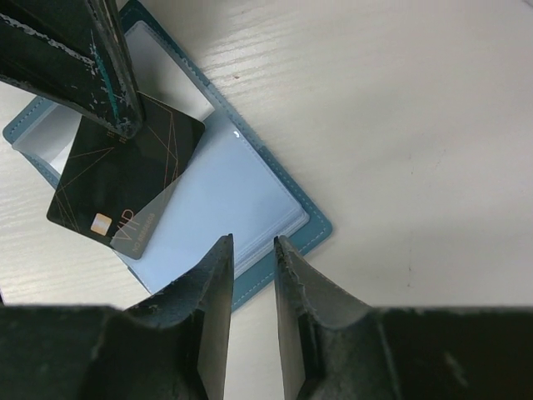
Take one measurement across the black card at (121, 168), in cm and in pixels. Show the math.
True size ~ 5.3 cm
Edge pixels: (72, 146), (171, 192)
Size in the image = sqrt((171 - 72)**2 + (192 - 146)**2) = 109 px
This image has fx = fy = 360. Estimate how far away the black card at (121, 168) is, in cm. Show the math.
Distance from the camera = focal length * true size / size in the image = 360 * 5.3 / 109 = 17.5 cm
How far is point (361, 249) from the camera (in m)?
0.20
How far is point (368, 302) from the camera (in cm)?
19.8
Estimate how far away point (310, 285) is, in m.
0.09
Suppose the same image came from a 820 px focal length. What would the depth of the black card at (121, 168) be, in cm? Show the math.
Distance from the camera = focal length * true size / size in the image = 820 * 5.3 / 109 = 39.9 cm
